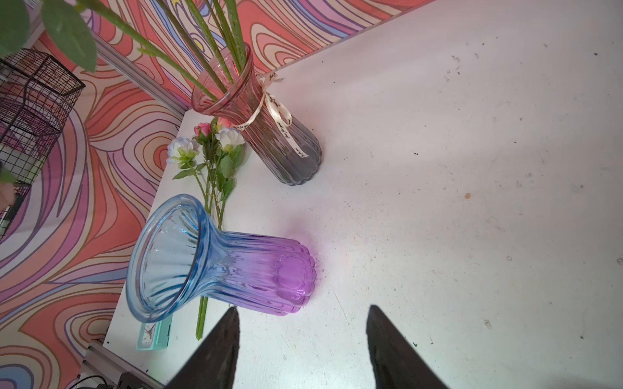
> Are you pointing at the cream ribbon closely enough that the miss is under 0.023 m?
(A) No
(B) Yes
(A)
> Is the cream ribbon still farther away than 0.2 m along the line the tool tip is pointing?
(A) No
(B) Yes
(B)
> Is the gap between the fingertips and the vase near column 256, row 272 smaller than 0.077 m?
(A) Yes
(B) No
(B)
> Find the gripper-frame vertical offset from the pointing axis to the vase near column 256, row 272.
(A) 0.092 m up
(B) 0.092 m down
(B)
